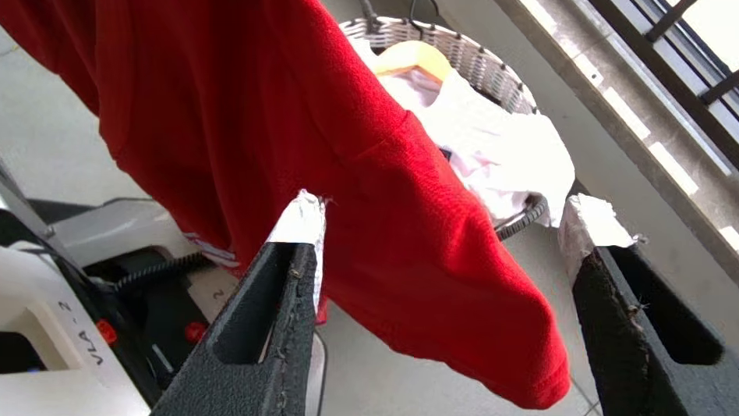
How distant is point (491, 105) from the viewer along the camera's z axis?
0.693 metres

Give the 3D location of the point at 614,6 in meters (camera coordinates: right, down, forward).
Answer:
(0.388, -0.317, 0.778)

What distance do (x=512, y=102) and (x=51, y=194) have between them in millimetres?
879

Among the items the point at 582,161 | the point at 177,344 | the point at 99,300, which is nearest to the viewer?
the point at 99,300

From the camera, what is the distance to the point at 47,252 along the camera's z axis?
1.463ft

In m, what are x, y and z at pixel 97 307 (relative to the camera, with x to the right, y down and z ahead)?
(-0.243, 0.089, 0.462)

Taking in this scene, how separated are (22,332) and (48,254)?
7.3 cm

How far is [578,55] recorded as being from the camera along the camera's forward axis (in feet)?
2.660

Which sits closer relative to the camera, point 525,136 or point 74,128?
point 525,136

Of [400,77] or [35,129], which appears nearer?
[400,77]

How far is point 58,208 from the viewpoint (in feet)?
2.397

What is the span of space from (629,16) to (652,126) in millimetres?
177

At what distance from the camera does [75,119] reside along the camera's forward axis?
1071 millimetres

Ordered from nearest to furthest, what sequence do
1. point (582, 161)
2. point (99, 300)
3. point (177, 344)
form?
point (99, 300) < point (177, 344) < point (582, 161)

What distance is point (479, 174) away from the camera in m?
0.666

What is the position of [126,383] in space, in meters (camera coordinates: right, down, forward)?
(-0.198, 0.144, 0.418)

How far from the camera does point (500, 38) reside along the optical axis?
0.912 metres

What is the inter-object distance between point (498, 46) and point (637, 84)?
0.253 metres

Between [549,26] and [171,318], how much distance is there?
0.726 metres

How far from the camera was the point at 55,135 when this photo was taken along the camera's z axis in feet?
3.466

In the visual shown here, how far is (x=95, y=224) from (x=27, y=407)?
0.443 metres

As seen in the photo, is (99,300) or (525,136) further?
(525,136)

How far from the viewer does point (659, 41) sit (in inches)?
30.10
